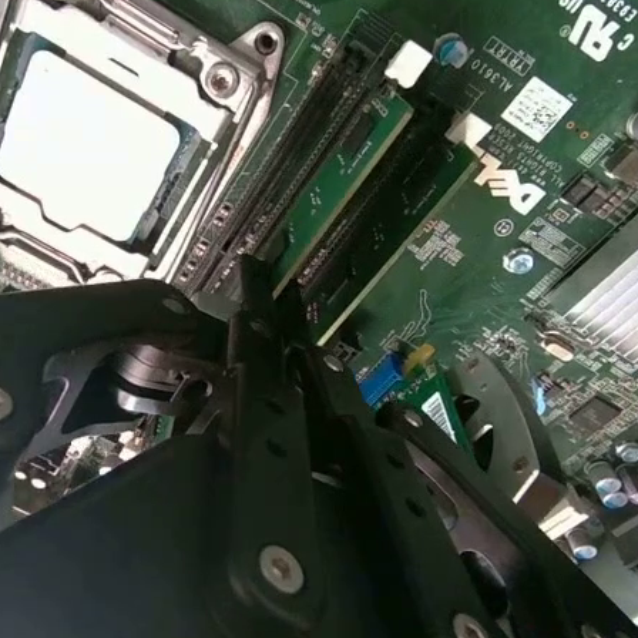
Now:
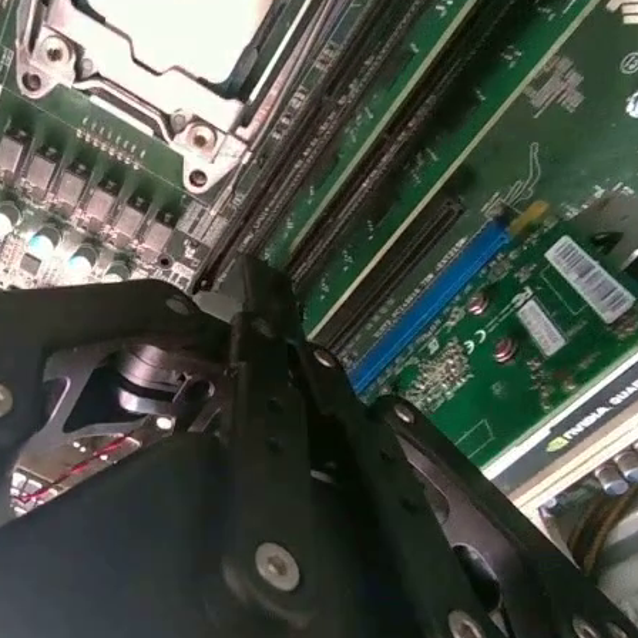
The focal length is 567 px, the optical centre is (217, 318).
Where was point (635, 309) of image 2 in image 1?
hidden
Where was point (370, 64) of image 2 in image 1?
[264, 222]
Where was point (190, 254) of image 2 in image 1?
hidden
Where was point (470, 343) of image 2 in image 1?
hidden
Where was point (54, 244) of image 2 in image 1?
out of view
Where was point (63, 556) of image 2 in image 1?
on the gripper
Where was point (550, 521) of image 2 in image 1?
hidden
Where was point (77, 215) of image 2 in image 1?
hidden
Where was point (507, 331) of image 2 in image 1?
hidden
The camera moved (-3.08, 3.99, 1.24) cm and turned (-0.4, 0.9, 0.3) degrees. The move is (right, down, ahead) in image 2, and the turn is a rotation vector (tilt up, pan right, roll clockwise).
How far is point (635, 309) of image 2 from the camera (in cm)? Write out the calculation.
In image 1: hidden, so can't triangulate
Depth by eye ≈ 11.5 cm
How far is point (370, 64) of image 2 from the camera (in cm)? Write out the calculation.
In image 1: (264, 222)
Lens distortion: small
With the camera's turn undone = (264, 222) rotated by (0.4, -0.9, -0.3) degrees = (255, 218)
Disparity in y = 218 - 64 = 154 px
Pixels from centre = 218 - 318 = -100 px
Depth = (focal length * move down - pixels from centre * move ahead) / disparity = (567 * 3.99 - (-100) * 1.24) / 154 = (2262.33 - (-124)) / 154 = 2386.33 / 154 = 15.5 cm
